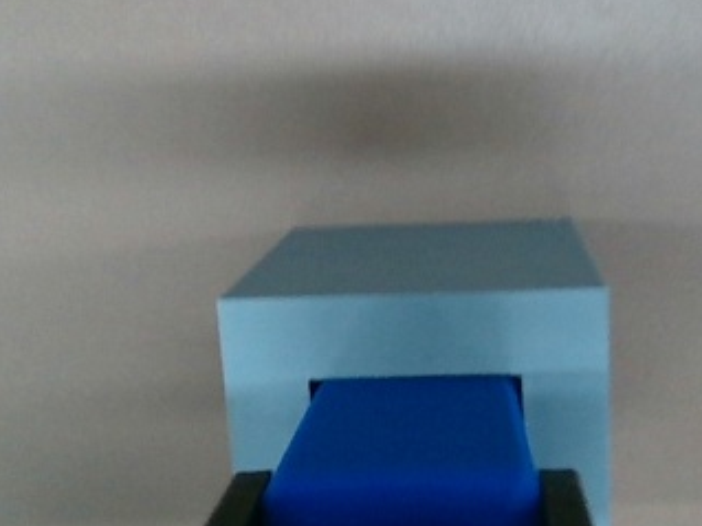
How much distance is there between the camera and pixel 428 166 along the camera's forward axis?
0.266 metres

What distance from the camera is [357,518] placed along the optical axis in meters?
0.146

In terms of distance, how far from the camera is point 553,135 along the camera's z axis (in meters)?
0.257

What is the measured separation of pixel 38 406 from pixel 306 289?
14.4 cm

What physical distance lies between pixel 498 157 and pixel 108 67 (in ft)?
0.412

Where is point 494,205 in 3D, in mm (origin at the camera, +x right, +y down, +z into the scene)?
(45, -18, 265)

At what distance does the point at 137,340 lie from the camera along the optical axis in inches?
11.55

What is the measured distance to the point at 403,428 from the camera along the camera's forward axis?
170mm

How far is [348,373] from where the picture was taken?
19.6cm

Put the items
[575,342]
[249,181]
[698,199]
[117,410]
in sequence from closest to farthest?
[575,342]
[698,199]
[249,181]
[117,410]

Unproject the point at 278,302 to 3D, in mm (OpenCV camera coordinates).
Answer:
(-16, 9, 196)

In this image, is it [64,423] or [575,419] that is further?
[64,423]

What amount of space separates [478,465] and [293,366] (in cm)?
6.0

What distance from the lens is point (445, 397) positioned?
0.185 m

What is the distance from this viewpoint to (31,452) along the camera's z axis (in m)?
0.308

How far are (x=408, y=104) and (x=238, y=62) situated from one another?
0.054m

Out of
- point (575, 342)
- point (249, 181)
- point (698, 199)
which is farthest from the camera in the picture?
point (249, 181)

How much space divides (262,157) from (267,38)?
37 millimetres

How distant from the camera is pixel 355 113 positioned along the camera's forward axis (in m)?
0.265

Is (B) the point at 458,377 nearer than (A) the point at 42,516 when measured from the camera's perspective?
Yes

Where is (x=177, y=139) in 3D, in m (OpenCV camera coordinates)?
(-0.054, -0.040, 0.276)

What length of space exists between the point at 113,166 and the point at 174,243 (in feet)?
0.102

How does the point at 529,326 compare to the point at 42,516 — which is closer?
the point at 529,326
